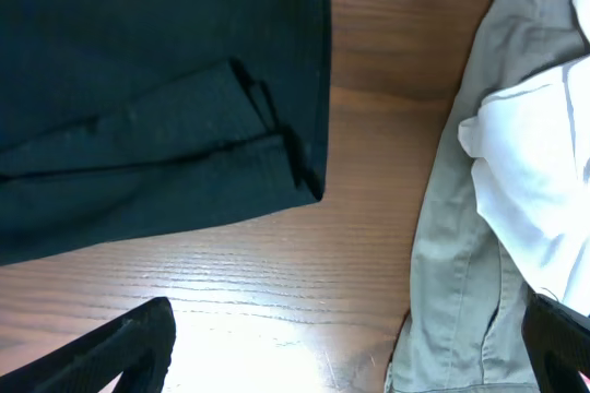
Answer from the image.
(1) Robot, how far forward along the gripper's pointing direction is the black garment @ (165, 93) from your fingertips?
Solution: Roughly 7.7 in
(2) From the wrist camera, does the black garment @ (165, 93) show up left or right of the gripper?
Solution: Left
